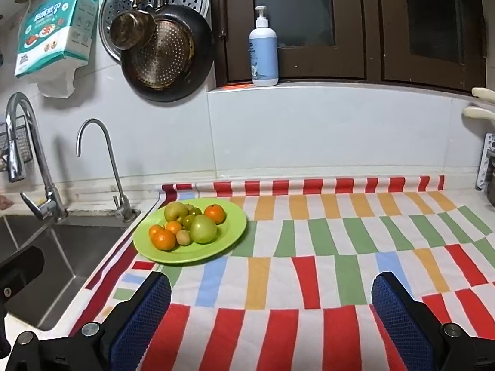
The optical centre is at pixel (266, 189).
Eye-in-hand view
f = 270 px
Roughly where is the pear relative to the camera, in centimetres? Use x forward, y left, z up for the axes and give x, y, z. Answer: (49.0, 18.3, -2.9)
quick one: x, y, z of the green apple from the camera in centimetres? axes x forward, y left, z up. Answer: (43.5, 11.4, -5.5)
